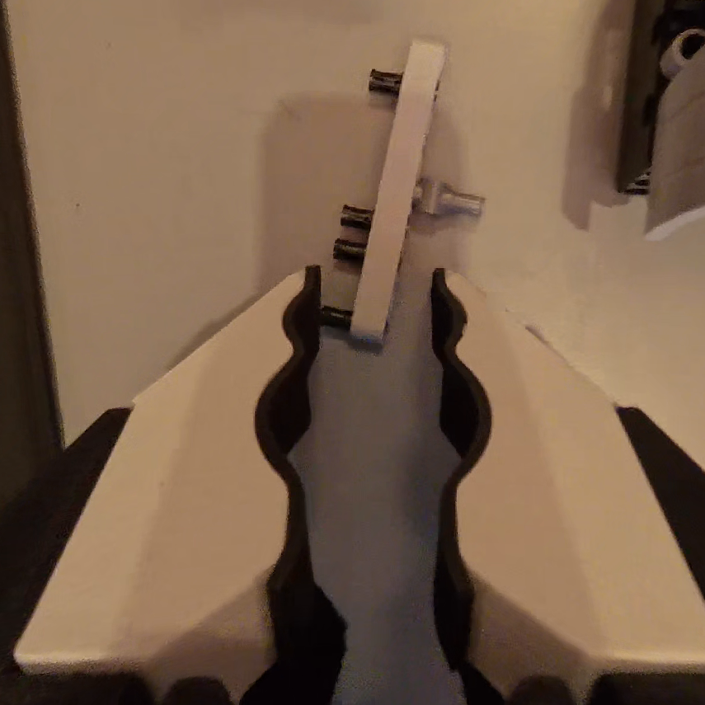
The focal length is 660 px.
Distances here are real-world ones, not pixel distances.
Straight-line distance, pixel column 558, row 45 to pixel column 641, row 190?
4.0 cm
Find the depth of the small grey beam near column 399, row 182.
15.1 cm
Estimate how far the small grey beam near column 399, row 182 lies from pixel column 169, row 359 in the physical scene.
7.1 cm
i need the depth for pixel column 521, row 82
15.4 cm
